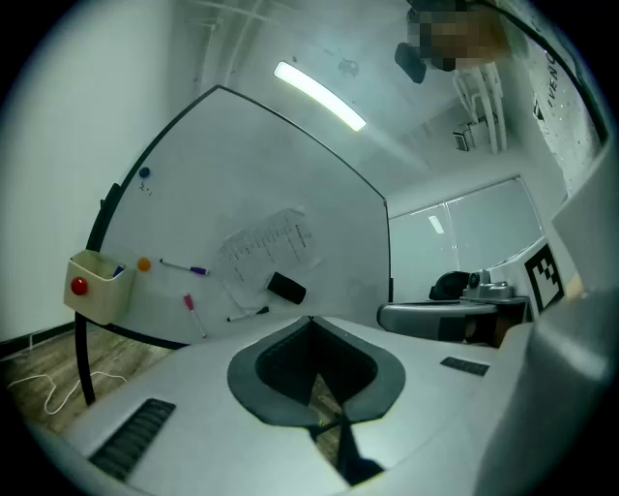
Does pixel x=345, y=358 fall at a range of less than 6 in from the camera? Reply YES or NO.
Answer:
YES.
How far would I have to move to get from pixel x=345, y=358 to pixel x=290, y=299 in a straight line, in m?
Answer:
~0.35 m.
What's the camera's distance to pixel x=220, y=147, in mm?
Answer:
~360 mm.
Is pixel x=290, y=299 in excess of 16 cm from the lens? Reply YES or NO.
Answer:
YES.
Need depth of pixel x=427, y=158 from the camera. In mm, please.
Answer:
~1490 mm.
